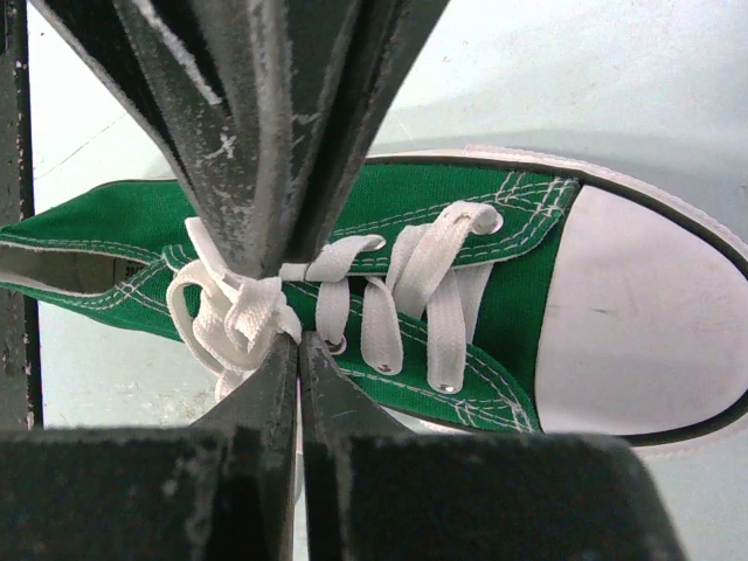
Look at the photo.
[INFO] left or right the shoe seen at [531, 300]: Right
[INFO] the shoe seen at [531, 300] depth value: 13.5 cm
